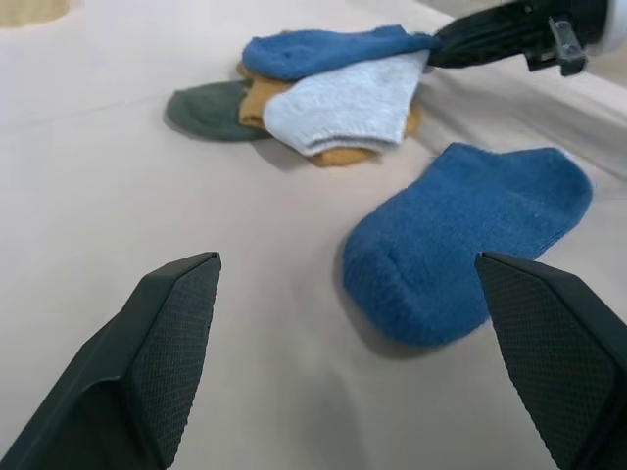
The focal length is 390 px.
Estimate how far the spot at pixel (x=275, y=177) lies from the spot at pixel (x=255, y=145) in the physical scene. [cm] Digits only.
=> 3.5
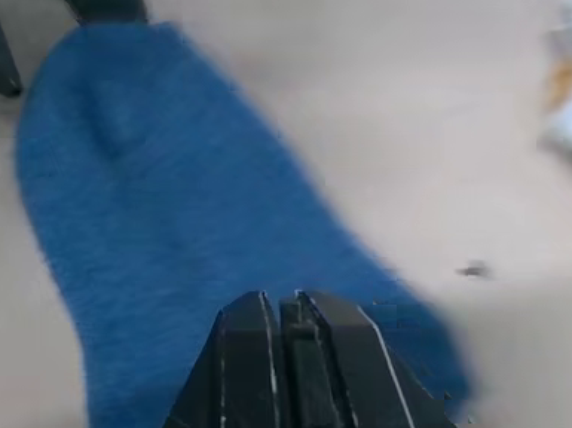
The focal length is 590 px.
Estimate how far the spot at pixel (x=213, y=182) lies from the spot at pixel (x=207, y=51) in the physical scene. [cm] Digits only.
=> 5.9
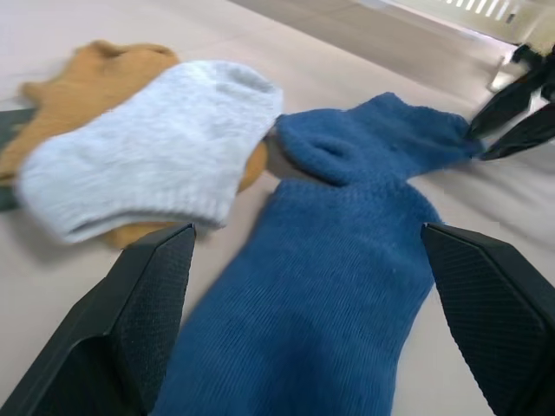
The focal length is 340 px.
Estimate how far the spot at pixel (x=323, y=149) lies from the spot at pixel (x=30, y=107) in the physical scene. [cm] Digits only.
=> 16.9
